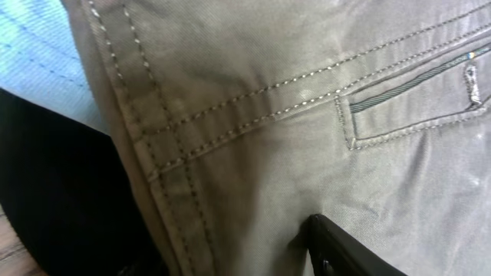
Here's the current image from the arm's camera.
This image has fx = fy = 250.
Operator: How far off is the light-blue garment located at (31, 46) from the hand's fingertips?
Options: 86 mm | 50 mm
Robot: 86 mm
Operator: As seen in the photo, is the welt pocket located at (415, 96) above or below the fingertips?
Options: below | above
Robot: above
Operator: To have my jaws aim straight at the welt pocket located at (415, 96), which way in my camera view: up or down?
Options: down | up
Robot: up
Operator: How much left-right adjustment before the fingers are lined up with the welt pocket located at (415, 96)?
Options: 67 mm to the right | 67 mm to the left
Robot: 67 mm to the right
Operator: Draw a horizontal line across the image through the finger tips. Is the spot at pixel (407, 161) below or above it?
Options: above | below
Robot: above
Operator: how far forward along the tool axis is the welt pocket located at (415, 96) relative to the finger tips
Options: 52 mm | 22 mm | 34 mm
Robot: 22 mm
